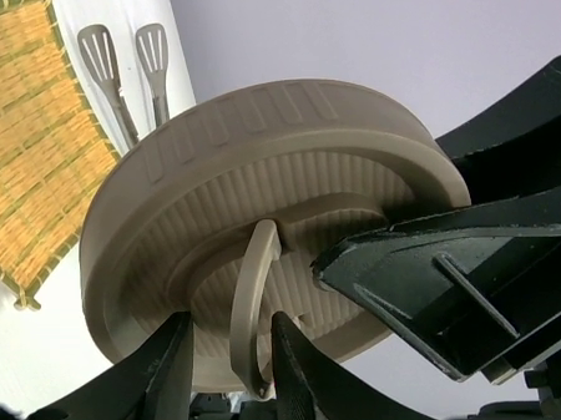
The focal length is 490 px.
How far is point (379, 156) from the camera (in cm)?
11.8
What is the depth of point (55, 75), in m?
0.463
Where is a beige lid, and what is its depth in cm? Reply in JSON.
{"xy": [326, 160], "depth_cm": 11.8}
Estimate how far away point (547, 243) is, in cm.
15.1
